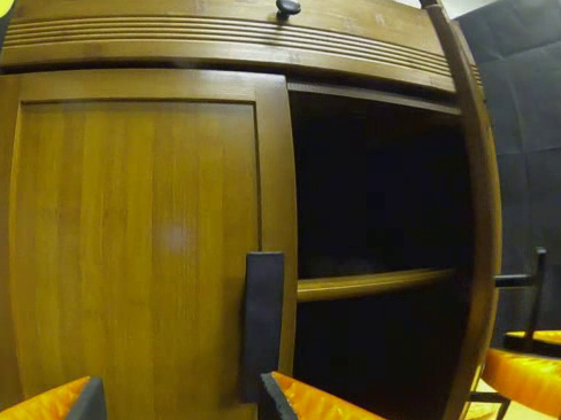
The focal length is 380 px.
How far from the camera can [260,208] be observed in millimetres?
312

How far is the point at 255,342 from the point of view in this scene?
26.6 cm

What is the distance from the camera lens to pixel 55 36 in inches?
10.42

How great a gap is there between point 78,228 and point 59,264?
0.127 ft

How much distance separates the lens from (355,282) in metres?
0.39

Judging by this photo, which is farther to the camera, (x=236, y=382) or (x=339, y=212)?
(x=339, y=212)

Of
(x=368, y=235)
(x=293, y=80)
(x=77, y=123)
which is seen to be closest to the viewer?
(x=77, y=123)

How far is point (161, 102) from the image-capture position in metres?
0.30

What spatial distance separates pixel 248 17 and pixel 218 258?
0.897 feet

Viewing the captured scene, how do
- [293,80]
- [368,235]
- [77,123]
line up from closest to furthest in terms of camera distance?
[77,123] → [293,80] → [368,235]

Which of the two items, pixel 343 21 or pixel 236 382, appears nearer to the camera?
pixel 236 382

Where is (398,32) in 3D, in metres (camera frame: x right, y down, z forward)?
(0.162, -0.241, 0.393)

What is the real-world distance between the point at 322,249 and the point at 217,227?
452 mm

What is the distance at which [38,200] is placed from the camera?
257mm

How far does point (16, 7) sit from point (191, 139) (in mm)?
255

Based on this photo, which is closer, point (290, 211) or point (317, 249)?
point (290, 211)

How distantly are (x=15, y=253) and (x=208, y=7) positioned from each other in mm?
328

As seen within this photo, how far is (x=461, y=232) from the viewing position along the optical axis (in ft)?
1.52

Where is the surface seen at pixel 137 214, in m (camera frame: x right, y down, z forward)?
(-0.117, 0.004, 0.285)

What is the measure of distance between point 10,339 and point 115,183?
18.5cm

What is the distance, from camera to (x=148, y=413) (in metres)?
0.27

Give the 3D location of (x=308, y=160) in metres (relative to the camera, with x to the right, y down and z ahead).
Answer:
(0.059, -0.112, 0.731)

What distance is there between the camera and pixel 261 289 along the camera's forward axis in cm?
27.0
